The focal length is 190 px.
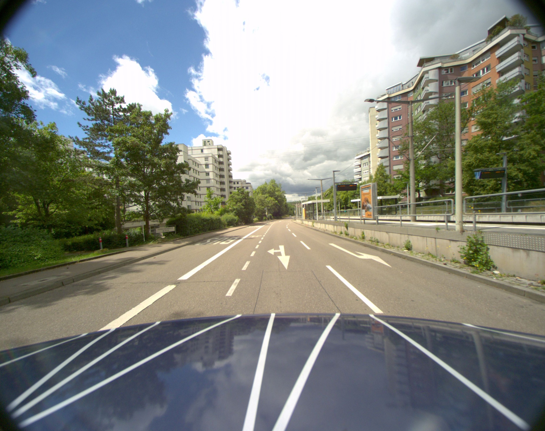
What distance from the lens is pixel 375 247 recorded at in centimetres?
861

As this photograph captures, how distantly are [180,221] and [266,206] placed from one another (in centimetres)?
4623

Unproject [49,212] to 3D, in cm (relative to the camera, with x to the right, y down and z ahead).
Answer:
(-2073, -51, 1773)

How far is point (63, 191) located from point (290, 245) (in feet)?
77.9

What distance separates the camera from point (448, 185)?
3997cm

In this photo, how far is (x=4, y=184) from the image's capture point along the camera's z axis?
897cm

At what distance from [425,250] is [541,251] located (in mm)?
2757

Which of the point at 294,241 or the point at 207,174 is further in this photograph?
the point at 207,174

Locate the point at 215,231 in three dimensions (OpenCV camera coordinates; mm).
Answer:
(-6945, 1697, 22839)

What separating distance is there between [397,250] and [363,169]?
79742 millimetres

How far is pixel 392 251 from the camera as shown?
25.1 ft

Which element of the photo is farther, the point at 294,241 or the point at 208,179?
the point at 208,179

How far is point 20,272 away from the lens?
629 cm

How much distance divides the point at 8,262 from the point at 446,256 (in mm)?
14559

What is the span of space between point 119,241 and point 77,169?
11489mm

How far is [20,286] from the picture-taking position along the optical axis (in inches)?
203

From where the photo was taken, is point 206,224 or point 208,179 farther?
point 208,179

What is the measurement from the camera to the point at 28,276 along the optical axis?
5.78m

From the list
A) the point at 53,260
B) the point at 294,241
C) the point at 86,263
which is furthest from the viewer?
the point at 294,241

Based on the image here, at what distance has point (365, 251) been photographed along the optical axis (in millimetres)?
8656

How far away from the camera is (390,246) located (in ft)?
26.7

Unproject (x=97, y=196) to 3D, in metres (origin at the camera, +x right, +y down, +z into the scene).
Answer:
(-24.81, -2.92, 26.91)

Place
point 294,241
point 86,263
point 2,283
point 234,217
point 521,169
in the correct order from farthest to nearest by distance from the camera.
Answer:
point 234,217, point 521,169, point 294,241, point 86,263, point 2,283
